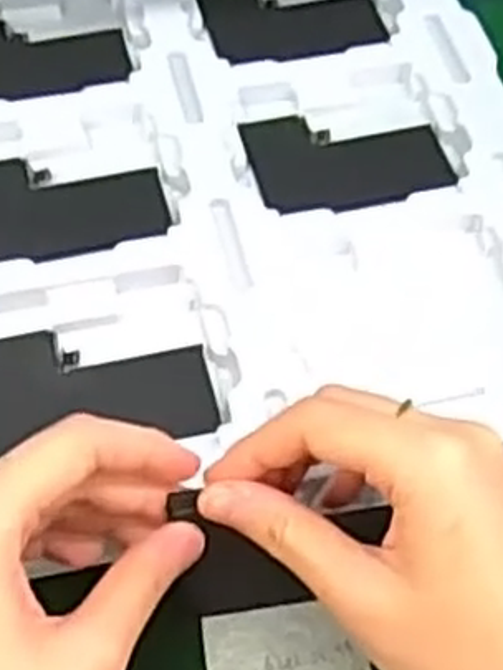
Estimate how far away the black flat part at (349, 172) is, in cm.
45.5
